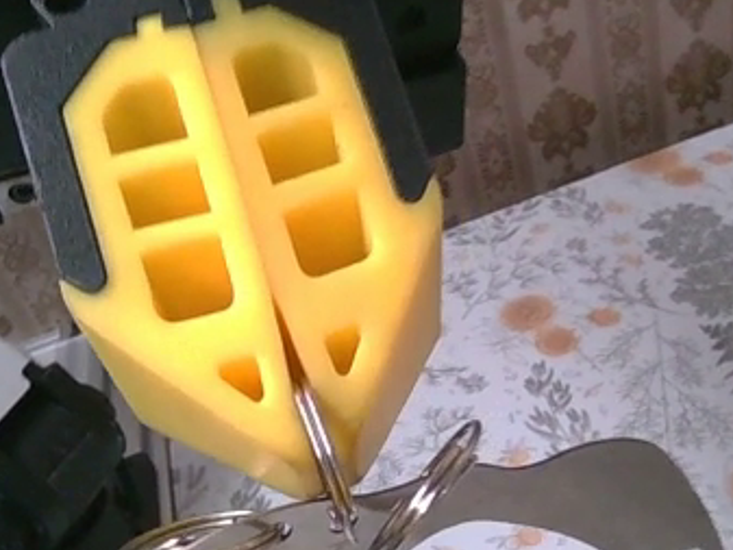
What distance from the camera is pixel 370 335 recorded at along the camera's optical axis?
0.355 feet

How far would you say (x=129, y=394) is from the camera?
0.384ft

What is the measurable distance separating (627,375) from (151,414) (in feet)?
1.518

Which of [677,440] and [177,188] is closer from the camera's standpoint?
[177,188]

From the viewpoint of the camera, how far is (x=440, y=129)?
179 millimetres

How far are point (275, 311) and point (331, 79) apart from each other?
0.033 metres

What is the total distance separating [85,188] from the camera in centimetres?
11.1

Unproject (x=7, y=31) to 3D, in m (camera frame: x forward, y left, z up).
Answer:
(0.134, 0.056, 0.038)

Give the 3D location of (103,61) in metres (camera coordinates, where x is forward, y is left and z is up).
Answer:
(0.117, 0.036, 0.029)

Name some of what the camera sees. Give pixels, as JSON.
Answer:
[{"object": "flat grey metal plate", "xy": [642, 516]}]

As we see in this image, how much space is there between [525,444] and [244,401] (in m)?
0.429

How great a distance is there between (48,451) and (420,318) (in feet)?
1.163

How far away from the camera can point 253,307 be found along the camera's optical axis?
10.8 centimetres

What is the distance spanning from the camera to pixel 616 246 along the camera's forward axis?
647mm

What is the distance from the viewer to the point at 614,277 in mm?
617

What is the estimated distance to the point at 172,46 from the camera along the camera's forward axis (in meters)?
0.118

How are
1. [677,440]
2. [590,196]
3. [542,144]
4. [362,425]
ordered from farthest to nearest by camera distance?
[542,144]
[590,196]
[677,440]
[362,425]
